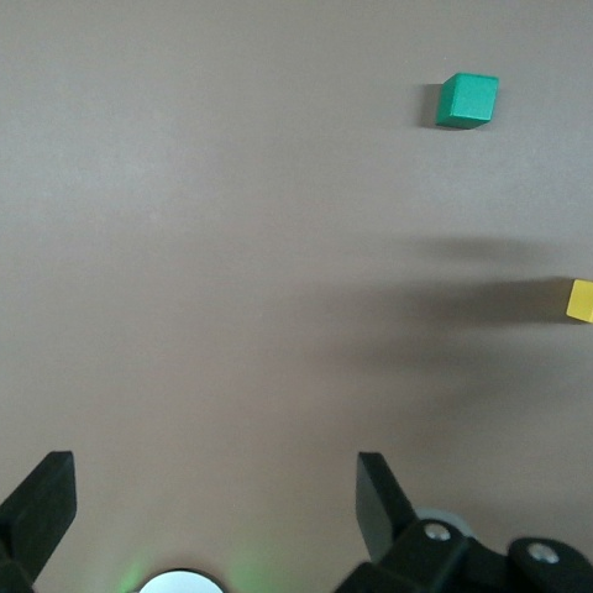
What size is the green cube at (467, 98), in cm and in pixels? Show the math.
True size ≈ 6.1 cm
Edges: (462, 128), (472, 74)
Size in pixels = sqrt((472 - 462)^2 + (128 - 74)^2) = 55 px
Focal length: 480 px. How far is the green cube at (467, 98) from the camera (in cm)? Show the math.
Distance = focal length * true size / size in pixels = 480 * 6.1 / 55 = 53.2 cm
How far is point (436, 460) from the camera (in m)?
0.683
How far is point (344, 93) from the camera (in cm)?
59.9
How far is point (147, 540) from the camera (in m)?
0.718
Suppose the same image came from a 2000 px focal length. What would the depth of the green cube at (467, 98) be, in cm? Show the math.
Distance = focal length * true size / size in pixels = 2000 * 6.1 / 55 = 221.8 cm
